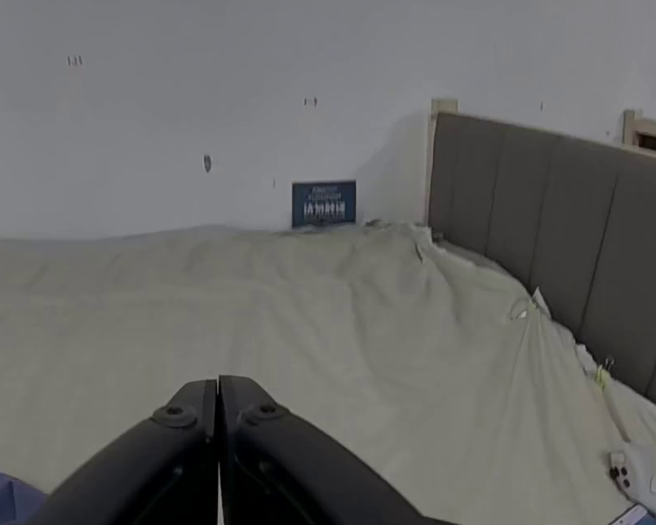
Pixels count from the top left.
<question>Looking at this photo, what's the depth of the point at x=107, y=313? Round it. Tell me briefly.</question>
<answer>Roughly 72 centimeters from the viewpoint.</answer>
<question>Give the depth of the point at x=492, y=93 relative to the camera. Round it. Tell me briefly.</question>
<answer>Approximately 127 centimeters.</answer>
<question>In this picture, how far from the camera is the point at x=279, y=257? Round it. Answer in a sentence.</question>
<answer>It's 99 centimeters away.</answer>
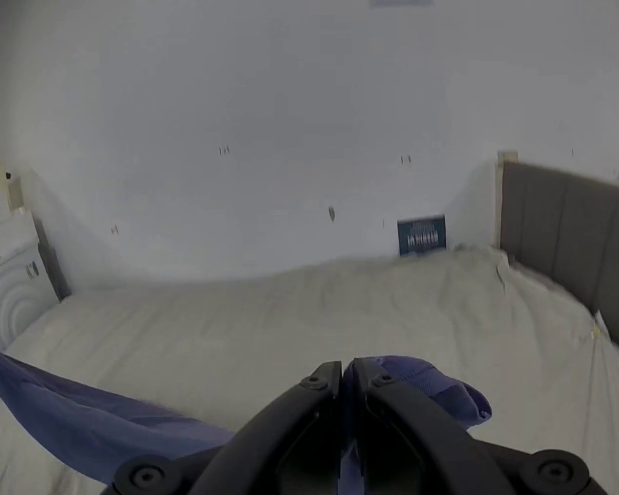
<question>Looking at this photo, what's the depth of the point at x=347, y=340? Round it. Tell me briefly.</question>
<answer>Roughly 56 centimeters from the viewpoint.</answer>
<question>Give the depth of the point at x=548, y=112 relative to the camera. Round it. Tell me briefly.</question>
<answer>Approximately 70 centimeters.</answer>
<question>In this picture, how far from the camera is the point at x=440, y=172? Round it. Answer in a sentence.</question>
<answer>It's 86 centimeters away.</answer>
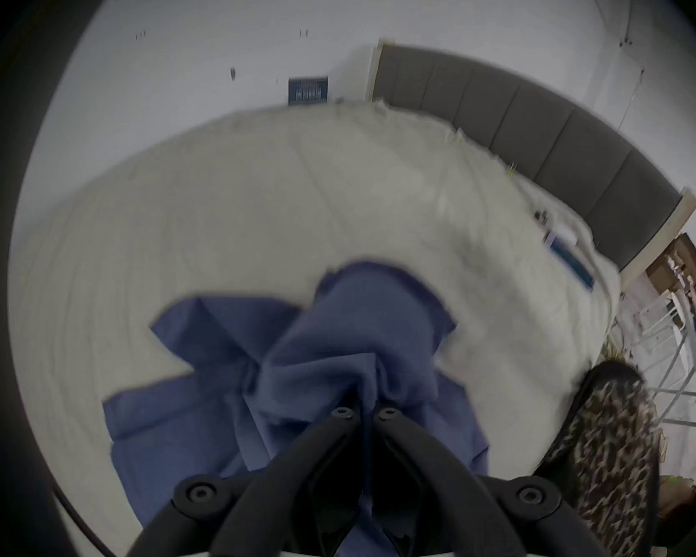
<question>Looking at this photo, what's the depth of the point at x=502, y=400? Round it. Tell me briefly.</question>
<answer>Roughly 19 centimeters from the viewpoint.</answer>
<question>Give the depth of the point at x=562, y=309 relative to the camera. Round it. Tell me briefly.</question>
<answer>Approximately 25 centimeters.</answer>
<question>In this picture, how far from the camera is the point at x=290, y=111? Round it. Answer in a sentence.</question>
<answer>It's 58 centimeters away.</answer>
